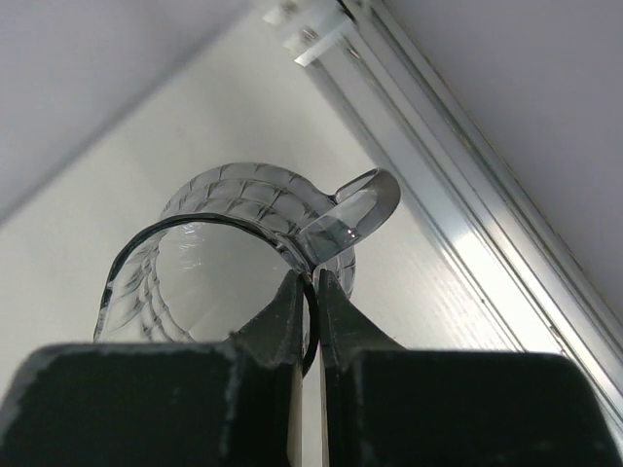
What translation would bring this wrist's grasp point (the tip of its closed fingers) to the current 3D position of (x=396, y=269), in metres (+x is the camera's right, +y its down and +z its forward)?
(0.064, 0.009, 0.148)

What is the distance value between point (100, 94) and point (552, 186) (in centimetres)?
32.9

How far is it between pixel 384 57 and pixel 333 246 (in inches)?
8.93

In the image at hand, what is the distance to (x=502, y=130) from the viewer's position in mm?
263

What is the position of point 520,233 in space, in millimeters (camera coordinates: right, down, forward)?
(160, -2, 296)

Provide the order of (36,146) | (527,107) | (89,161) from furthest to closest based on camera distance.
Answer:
1. (89,161)
2. (36,146)
3. (527,107)

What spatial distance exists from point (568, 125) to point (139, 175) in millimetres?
315

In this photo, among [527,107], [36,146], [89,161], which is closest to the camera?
[527,107]

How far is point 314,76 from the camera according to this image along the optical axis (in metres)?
0.310

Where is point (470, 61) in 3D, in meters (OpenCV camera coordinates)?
(0.100, -0.113, 0.244)

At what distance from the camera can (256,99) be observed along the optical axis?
1.031ft

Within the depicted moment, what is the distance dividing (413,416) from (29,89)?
0.998ft

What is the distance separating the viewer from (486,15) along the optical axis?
0.202 m

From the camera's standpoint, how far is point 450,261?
0.294m

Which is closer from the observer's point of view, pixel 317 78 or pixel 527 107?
pixel 527 107

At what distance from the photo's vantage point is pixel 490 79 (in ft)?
0.775

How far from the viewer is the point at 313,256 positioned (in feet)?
0.478

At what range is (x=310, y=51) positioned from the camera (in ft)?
1.024

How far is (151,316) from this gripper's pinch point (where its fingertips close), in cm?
7.4

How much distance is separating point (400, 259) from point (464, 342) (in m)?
0.080

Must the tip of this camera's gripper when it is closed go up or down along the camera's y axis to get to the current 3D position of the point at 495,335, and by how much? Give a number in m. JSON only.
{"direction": "down", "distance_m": 0.059}

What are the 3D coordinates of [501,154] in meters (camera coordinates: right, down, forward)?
(0.141, -0.062, 0.287)

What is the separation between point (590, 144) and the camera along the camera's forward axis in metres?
0.193

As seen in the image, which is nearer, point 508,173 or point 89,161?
point 508,173

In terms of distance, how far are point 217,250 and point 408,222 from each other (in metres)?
0.179

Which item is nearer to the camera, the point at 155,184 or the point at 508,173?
the point at 508,173

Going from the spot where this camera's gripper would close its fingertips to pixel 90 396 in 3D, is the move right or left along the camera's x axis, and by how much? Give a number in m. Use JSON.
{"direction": "left", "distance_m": 0.018}
